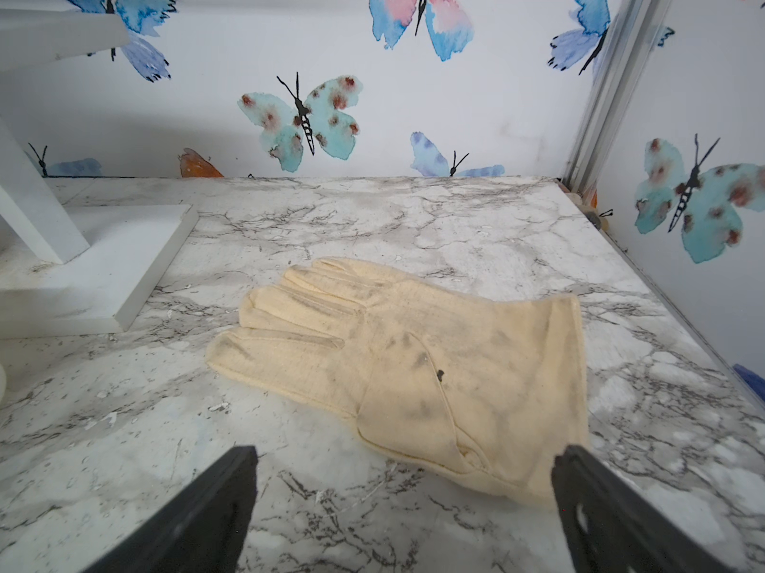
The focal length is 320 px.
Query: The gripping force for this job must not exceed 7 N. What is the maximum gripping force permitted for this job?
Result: 7 N
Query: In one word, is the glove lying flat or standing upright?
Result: Flat
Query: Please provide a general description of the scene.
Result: A cream fabric glove lies on a white surface with grey marble-style veining, between two dark gripper fingers at the lower edge of the view. White panels decorated with colourful butterflies stand behind it and to the right. Part of a white structure with a flat base is visible on the left.
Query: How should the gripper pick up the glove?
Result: Pinch a raised fold of the fabric gently and lift it slowly, keeping the fingertips from scraping the surface beneath.
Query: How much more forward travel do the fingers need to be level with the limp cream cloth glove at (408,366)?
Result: 10.2 centimeters
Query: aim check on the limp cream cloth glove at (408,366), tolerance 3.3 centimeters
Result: no
